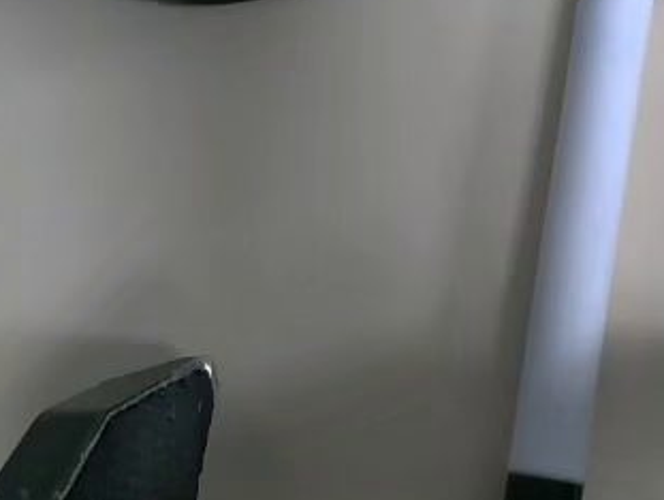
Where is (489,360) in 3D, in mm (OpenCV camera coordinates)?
(20, 14, 103)

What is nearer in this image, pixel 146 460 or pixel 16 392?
pixel 146 460

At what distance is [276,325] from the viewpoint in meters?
0.11

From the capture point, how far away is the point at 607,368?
100 mm

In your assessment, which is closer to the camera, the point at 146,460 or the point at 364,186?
the point at 146,460

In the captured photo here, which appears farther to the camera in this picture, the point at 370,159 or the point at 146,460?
the point at 370,159

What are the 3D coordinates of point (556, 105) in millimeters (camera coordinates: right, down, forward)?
(30, -19, 111)

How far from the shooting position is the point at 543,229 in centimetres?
10.6

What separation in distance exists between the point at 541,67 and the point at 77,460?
0.252 feet

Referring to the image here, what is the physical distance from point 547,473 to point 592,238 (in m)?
0.03

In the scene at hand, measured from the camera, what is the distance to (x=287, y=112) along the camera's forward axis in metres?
0.12

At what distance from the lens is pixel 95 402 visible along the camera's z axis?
7.9 centimetres

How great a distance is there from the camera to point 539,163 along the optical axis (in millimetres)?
109

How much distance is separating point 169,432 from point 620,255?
0.189 ft

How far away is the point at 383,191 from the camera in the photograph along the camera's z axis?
112mm

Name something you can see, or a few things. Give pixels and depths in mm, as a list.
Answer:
- white marker (564, 334): 97 mm

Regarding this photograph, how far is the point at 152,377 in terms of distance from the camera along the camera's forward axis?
9.1 centimetres
